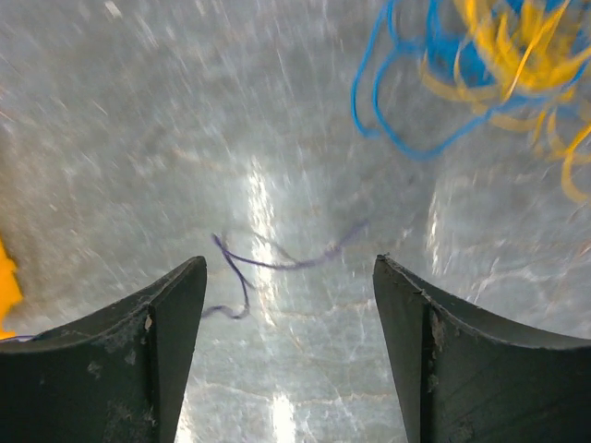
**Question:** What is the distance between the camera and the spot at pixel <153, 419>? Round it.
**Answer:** Close to 9 cm.

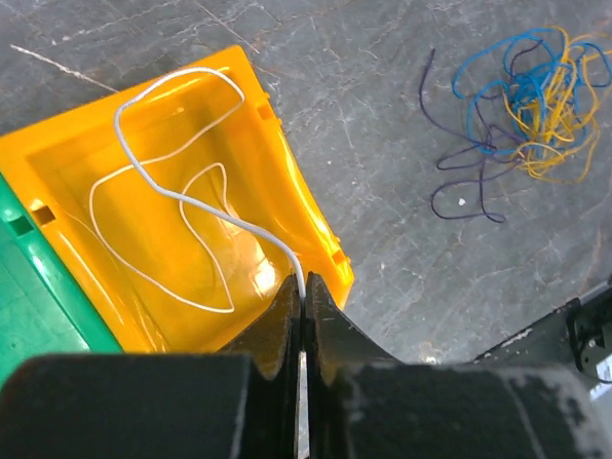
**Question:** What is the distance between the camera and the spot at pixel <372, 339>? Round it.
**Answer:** Close to 33 cm.

